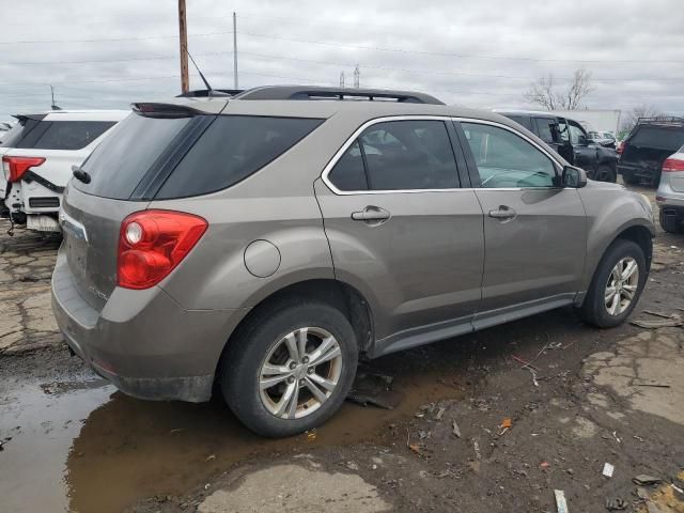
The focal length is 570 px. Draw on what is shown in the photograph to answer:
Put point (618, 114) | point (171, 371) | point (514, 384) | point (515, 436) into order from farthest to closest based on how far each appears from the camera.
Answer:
1. point (618, 114)
2. point (514, 384)
3. point (515, 436)
4. point (171, 371)

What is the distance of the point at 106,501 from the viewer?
253cm

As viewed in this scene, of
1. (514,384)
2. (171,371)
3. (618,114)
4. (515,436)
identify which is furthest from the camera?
(618,114)

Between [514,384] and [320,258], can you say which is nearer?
[320,258]

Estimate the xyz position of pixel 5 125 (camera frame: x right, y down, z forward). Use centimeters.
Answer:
(-1394, -543, 2367)

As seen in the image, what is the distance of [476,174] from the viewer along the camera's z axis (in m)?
3.59

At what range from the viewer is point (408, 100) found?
3.58 meters

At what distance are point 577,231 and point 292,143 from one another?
2303 millimetres

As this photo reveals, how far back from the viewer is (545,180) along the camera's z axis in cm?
401

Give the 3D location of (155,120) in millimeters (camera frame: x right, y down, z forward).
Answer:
(-962, -703, 2943)

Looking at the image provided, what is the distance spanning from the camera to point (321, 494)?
100 inches

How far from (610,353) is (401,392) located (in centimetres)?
172

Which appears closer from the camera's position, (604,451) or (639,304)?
(604,451)

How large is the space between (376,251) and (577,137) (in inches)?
474

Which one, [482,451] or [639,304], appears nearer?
[482,451]

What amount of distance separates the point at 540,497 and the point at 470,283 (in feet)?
4.32

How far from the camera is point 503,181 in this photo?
148 inches

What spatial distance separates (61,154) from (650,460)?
6.93 metres

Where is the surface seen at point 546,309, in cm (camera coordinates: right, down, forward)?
(147, 38, 409)

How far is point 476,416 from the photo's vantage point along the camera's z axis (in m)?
3.28

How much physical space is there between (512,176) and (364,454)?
6.84 ft

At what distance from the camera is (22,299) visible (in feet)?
17.2

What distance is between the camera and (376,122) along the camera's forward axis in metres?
3.20
